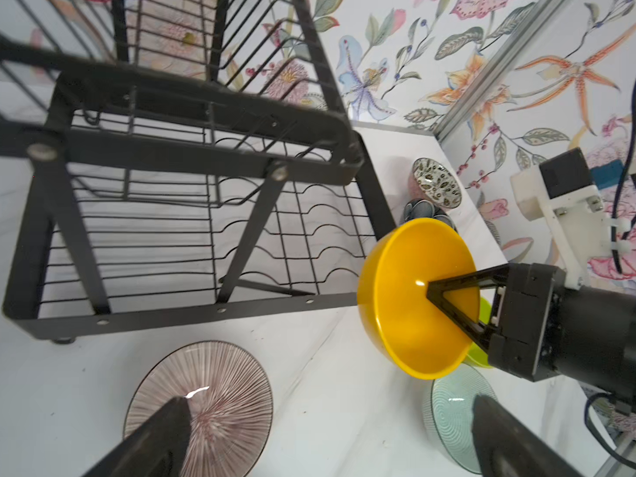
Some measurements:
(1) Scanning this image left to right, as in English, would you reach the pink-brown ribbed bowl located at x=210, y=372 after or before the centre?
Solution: before
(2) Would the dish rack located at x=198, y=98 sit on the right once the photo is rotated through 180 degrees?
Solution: yes
